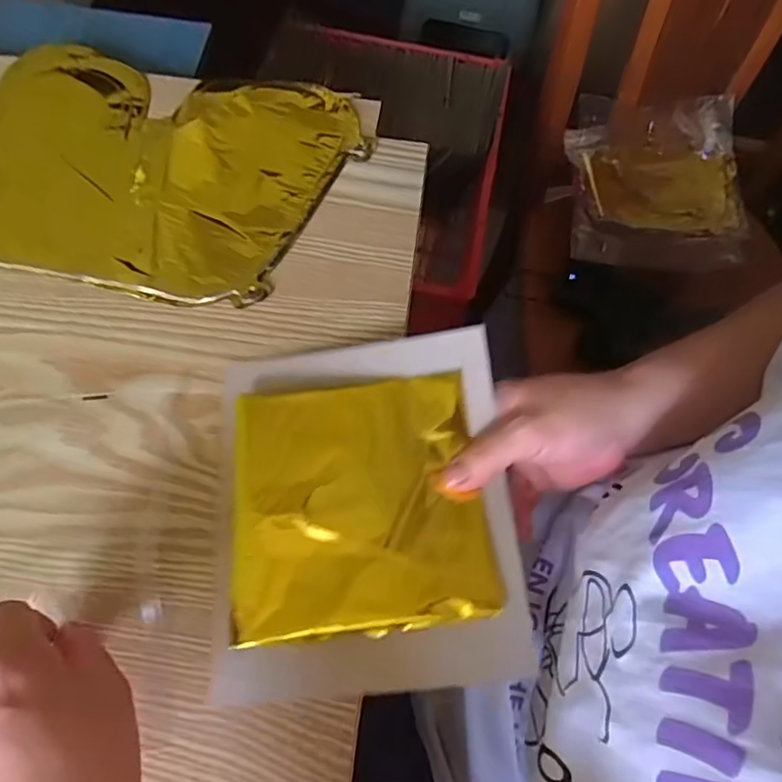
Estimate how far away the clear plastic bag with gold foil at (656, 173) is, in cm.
80.7
